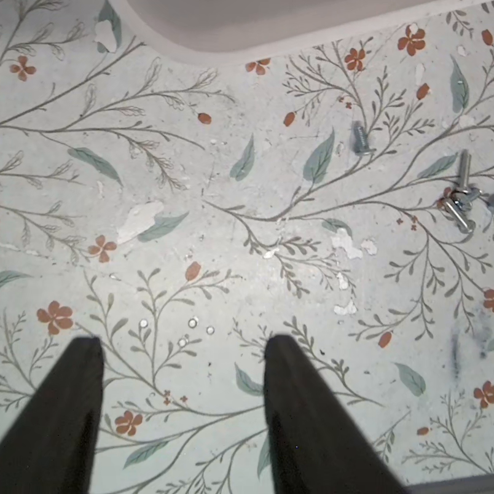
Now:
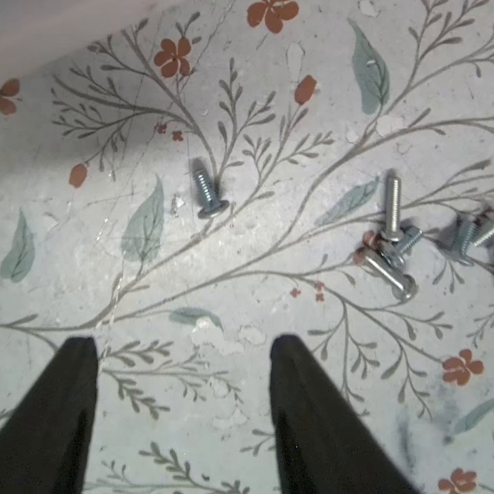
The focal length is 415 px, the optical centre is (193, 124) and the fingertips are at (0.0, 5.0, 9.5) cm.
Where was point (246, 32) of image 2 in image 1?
[396, 52]
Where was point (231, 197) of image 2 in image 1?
[372, 149]
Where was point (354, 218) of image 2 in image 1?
[440, 177]
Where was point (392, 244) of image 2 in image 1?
[464, 195]
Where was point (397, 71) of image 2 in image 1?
[473, 90]
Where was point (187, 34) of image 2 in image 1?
[364, 47]
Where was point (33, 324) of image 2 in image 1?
[240, 211]
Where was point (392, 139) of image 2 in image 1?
[467, 131]
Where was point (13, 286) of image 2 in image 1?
[235, 183]
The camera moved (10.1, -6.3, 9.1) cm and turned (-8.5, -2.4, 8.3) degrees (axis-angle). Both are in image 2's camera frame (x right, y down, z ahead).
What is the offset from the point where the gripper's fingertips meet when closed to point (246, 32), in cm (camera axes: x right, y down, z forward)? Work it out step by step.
Match in image 1: (396, 52)
Lens distortion: small
With the camera's turn undone = (396, 52) rotated by (8.5, 2.4, -8.3) degrees = (409, -48)
Parallax in x = 409 - 246 = 163 px
Pixels from centre = 409 - 193 = 216 px
Depth = (focal length * move right - pixels from centre * move ahead) / parallax = (415 * 10.1 - 216 * 9.1) / 163 = (4191.5 - 1965.6) / 163 = 2225.9 / 163 = 13.7 cm
Right of the camera ≈ 1.7 cm
Down from the camera ≈ -2.8 cm
From the fingertips = (right, down, depth) - fingertips = (1.7, -2.8, 13.7) - (0.0, 5.0, 9.5) = (1.7, -7.8, 4.2) cm
Between the fingers? no
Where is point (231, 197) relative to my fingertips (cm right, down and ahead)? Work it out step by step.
Match in image 1: (372, 149)
Lens distortion: small
With the camera's turn undone = (372, 149) rotated by (8.5, 2.4, -8.3) degrees = (392, 59)
Parallax in x = 392 - 231 = 161 px
Pixels from centre = 392 - 193 = 199 px
Depth = (focal length * move right - pixels from centre * move ahead) / parallax = (415 * 10.1 - 199 * 9.1) / 161 = (4191.5 - 1810.9) / 161 = 2380.6 / 161 = 14.8 cm
Right of the camera ≈ 1.3 cm
Down from the camera ≈ 2.4 cm
From the fingertips = (right, down, depth) - fingertips = (1.3, 2.4, 14.8) - (0.0, 5.0, 9.5) = (1.3, -2.6, 5.3) cm
Between the fingers? no
